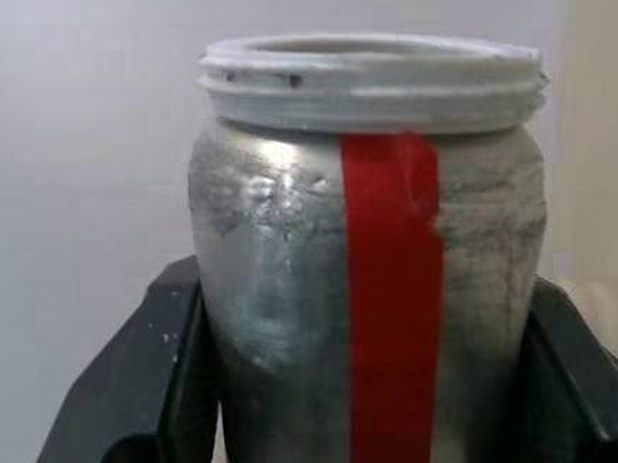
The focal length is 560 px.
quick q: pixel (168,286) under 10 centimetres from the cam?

Yes

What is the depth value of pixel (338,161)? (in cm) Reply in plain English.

Pixel (338,161) lies at roughly 5.8 centimetres from the camera.

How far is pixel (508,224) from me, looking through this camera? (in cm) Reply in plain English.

The z-distance from the camera to pixel (508,224) is 6.1 centimetres.

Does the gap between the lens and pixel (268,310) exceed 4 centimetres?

Yes

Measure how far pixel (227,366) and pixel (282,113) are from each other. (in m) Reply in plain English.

Pixel (282,113) lies at a distance from pixel (227,366) of about 0.033 metres.

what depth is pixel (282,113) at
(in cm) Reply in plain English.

The camera is separated from pixel (282,113) by 6.0 centimetres.

